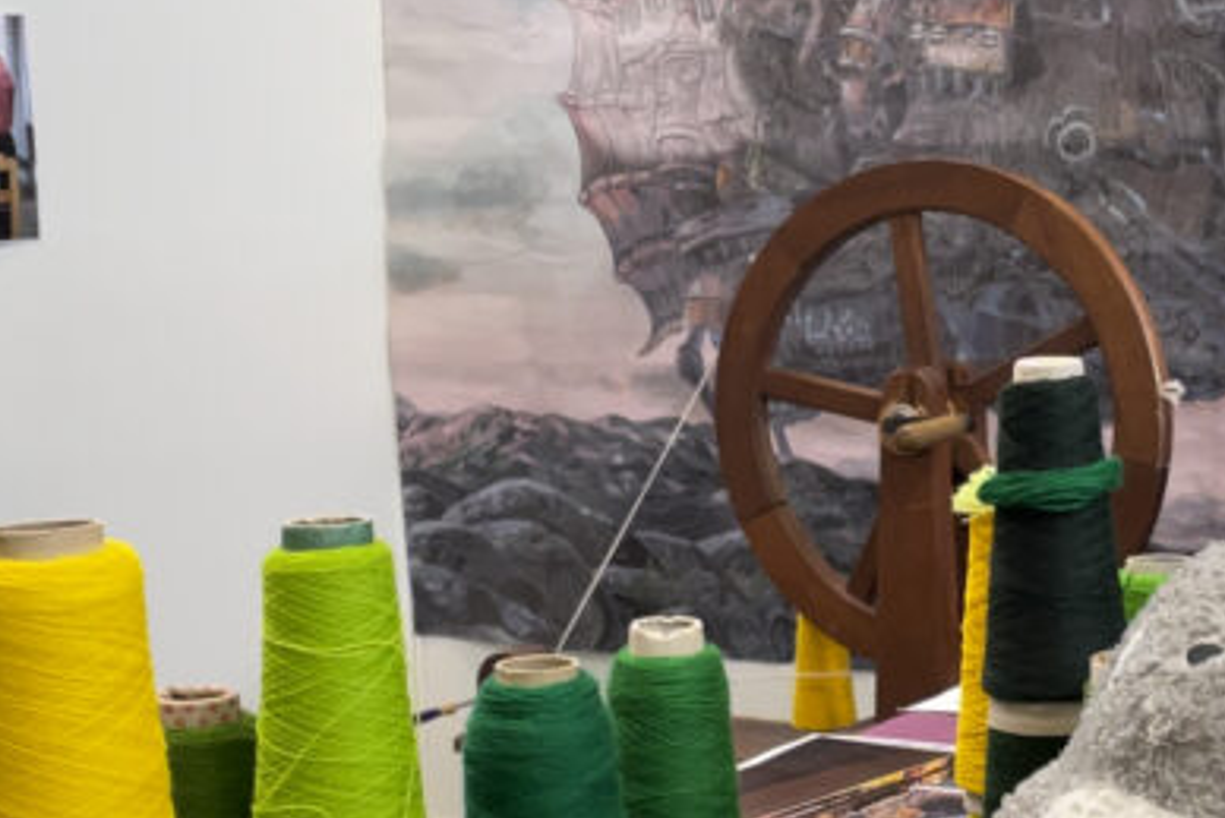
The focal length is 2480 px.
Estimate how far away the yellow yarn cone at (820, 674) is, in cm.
308.0
